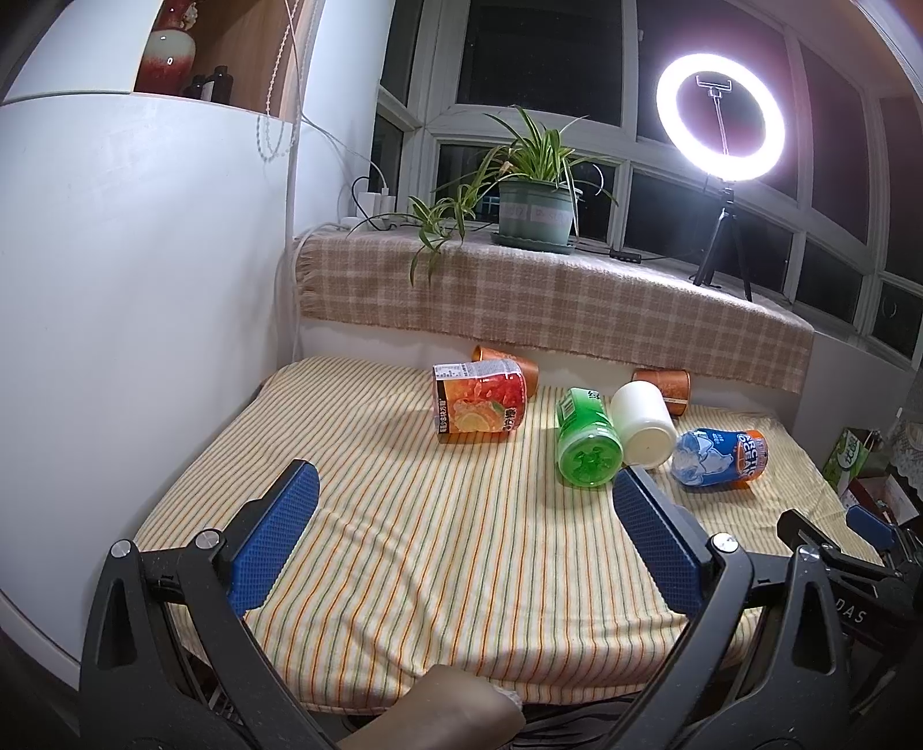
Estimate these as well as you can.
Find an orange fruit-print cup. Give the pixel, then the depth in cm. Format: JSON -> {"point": [480, 402], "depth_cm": 37}
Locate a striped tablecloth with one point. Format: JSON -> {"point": [404, 548]}
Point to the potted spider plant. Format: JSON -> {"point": [537, 202]}
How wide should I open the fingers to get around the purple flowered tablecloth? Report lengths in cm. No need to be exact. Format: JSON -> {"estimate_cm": null}
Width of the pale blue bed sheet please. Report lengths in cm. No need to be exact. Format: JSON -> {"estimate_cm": null}
